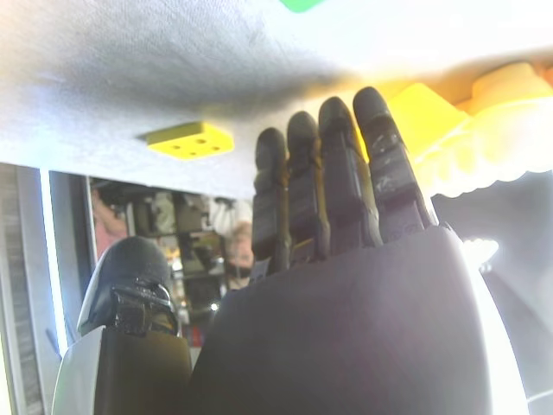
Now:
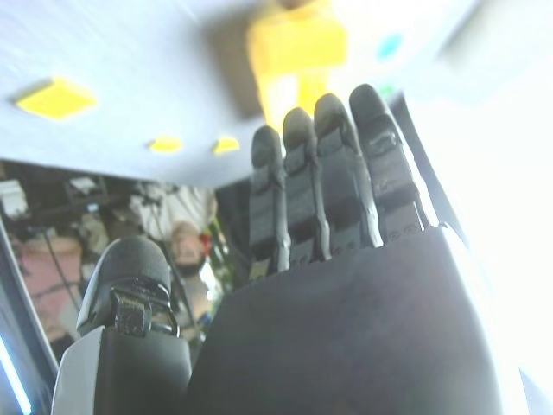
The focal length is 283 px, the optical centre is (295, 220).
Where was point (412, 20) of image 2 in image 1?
out of view
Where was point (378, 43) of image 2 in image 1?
out of view
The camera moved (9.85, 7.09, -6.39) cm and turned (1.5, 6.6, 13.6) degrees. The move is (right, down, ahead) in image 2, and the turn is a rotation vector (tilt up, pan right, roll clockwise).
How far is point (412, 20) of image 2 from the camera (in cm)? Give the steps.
Match in image 1: out of view, so can't triangulate
Estimated depth ≈ 33.6 cm
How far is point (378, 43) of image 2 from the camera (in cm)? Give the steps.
Match in image 1: out of view, so can't triangulate
Estimated depth ≈ 35.4 cm
